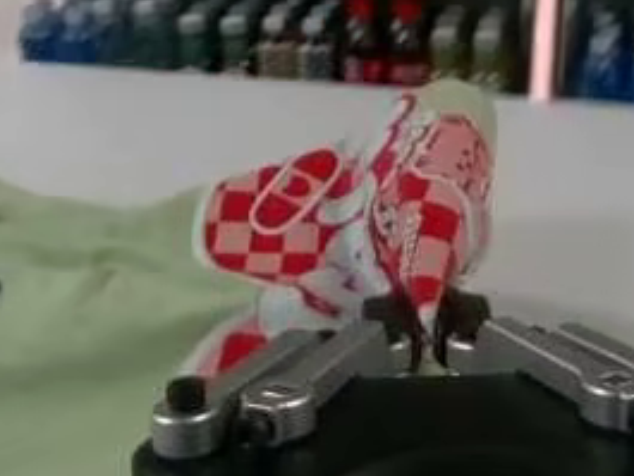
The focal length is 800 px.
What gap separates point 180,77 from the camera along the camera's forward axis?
0.50m

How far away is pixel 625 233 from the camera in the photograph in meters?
0.33

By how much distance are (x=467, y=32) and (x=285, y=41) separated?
31.2 cm

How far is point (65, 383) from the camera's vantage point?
28.2 centimetres

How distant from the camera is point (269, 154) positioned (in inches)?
16.29

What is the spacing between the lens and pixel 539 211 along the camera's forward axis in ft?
1.15

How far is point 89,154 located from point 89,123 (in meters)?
0.04

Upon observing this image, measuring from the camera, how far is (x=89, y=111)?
0.47 m

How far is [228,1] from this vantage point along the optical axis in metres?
1.50

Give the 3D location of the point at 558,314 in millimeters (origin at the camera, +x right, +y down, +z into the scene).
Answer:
(90, 29, 289)

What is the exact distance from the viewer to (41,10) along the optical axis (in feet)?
4.89

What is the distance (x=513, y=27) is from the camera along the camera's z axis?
132.1cm

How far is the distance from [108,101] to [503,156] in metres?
0.23

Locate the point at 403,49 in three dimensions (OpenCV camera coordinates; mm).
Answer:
(144, -313, 1295)

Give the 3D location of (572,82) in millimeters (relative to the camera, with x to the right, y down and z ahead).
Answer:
(418, -254, 1239)
